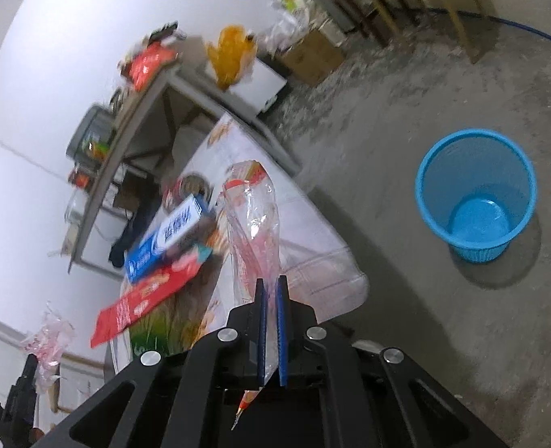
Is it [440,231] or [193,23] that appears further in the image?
[193,23]

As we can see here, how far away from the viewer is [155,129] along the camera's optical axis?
1.62 meters

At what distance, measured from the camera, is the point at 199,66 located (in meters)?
1.66

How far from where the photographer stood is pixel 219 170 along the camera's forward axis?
1.431ft

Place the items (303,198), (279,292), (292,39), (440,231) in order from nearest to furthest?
(279,292) < (303,198) < (440,231) < (292,39)

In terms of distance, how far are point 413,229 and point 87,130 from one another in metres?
1.20

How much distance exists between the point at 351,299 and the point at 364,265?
0.52 meters

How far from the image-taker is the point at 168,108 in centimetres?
151.0

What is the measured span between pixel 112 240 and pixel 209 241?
1.59 metres

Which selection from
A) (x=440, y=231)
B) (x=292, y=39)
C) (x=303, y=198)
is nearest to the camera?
(x=303, y=198)

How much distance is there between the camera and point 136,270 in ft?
1.23

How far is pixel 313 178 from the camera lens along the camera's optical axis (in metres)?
0.99

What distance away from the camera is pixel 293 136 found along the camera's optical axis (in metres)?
1.25

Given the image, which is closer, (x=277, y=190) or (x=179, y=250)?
(x=277, y=190)

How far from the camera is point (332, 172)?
0.93 metres

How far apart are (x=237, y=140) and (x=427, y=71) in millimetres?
864

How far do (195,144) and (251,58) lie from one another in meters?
0.72

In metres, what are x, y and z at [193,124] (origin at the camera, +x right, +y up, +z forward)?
(-0.488, 0.599, 1.350)

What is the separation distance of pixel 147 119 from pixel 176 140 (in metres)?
0.50

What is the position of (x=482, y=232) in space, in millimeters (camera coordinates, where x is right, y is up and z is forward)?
(498, -19, 445)

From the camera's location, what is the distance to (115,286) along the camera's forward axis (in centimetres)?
164.5

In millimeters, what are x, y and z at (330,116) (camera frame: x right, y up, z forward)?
(261, 511, 1085)

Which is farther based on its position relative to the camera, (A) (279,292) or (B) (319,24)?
(B) (319,24)
